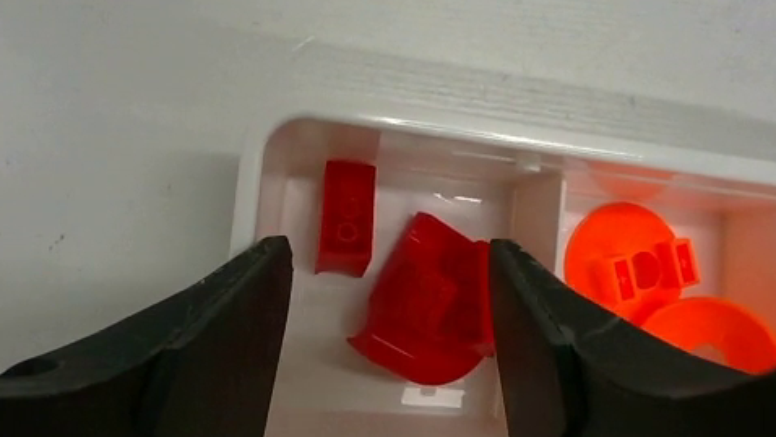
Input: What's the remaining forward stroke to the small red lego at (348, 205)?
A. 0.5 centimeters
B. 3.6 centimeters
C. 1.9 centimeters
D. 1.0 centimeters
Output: B
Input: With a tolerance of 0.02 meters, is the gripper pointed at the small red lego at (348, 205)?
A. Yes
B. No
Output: B
